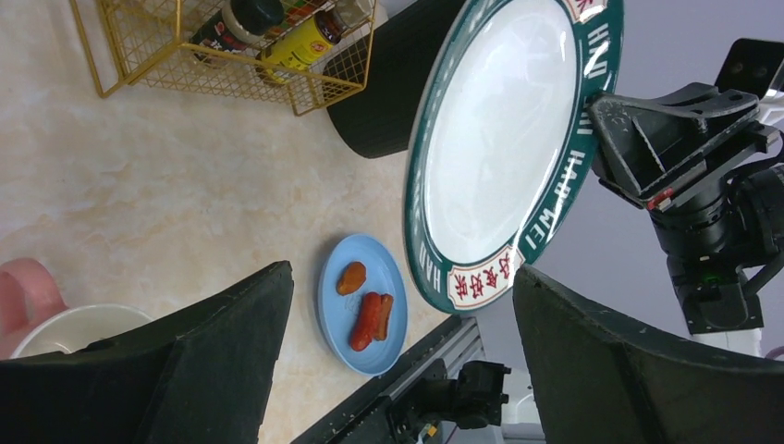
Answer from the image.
- If someone looks at a mirrored copy of this photo, which side, right or left, should they search for the mug?
= right
- Which way must the camera pan, left or right, for the mug to arrive at the middle of the frame?
= left
